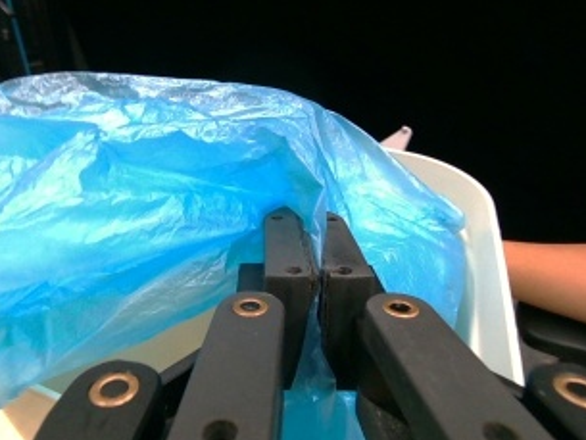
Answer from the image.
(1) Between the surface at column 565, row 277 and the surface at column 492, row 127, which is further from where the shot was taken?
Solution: the surface at column 492, row 127
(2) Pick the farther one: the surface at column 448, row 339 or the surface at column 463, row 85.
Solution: the surface at column 463, row 85
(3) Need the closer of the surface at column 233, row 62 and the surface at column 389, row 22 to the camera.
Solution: the surface at column 389, row 22
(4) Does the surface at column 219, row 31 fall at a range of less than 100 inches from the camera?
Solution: yes
